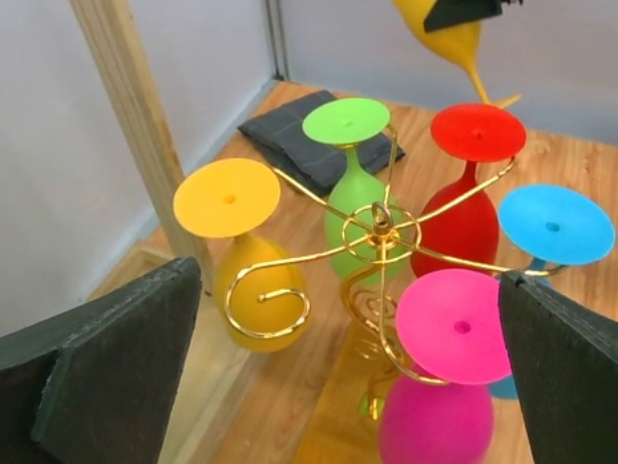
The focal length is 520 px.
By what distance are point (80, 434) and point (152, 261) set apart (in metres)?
0.673

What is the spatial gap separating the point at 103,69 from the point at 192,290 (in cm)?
38.8

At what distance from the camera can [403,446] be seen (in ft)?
1.168

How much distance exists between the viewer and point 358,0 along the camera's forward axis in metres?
0.943

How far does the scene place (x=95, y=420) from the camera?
0.315 feet

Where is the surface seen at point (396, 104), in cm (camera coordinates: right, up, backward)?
(17.2, 24.9, -99.7)

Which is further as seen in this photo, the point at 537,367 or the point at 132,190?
the point at 132,190

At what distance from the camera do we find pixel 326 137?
0.429m

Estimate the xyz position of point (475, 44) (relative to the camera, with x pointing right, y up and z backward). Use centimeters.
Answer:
(17.5, 19.7, -52.5)

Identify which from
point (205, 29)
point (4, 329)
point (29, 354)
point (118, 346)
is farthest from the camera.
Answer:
point (205, 29)

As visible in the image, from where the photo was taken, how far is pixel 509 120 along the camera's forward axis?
0.409 meters

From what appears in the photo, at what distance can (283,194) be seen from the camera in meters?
0.858

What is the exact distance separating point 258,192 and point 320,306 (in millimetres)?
365

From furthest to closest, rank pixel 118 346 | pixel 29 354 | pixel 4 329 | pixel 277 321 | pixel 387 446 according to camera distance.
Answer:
pixel 4 329 > pixel 277 321 > pixel 387 446 > pixel 118 346 > pixel 29 354

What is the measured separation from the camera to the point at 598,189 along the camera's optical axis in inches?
31.66

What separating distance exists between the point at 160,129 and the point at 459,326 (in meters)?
0.343

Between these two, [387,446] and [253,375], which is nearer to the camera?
[387,446]

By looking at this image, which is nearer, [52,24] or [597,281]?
[52,24]

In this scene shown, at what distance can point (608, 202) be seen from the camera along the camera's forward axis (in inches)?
30.91

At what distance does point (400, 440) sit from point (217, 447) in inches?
11.97

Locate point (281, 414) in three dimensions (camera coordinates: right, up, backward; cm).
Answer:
(-3.2, -21.2, -61.8)

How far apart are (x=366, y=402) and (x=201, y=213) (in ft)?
1.111

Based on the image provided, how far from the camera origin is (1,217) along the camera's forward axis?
624 mm
